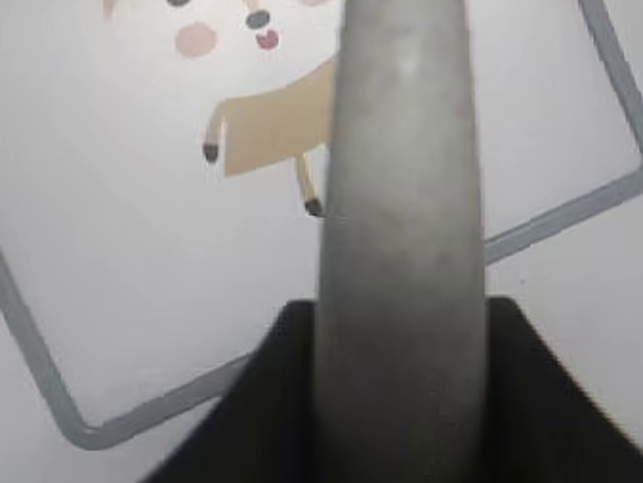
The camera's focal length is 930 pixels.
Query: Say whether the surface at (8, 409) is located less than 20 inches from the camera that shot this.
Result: Yep
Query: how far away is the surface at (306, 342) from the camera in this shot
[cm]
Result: 10.5 centimeters
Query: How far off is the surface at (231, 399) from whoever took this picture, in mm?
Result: 95 millimeters
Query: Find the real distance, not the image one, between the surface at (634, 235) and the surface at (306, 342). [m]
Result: 0.244 meters
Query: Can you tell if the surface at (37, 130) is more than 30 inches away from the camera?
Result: Nope
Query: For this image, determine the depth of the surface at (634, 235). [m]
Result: 0.322 meters
